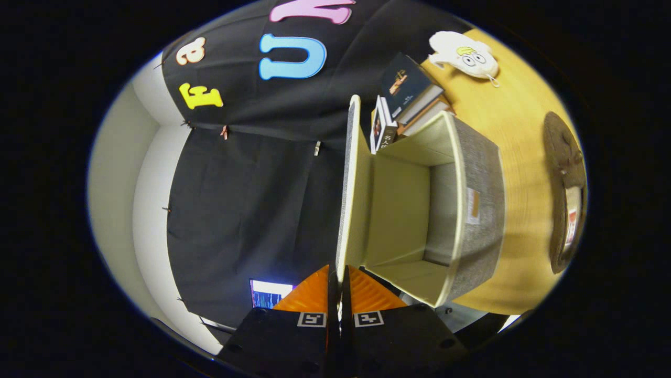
* **the spot at pixel column 434, row 110 z-depth:** 30cm
* **distant one of the spot at pixel column 383, row 105, the small orange-and-white label at column 473, row 206:** the spot at pixel column 383, row 105
* **sensor-to-spot at pixel column 252, row 211 distance:** 93cm
* **depth at the spot at pixel column 228, row 250:** 84cm
* **the spot at pixel column 315, row 230 depth value:** 100cm
* **the spot at pixel column 312, row 205 depth value:** 103cm
* **the spot at pixel column 218, row 275 camera range:** 78cm
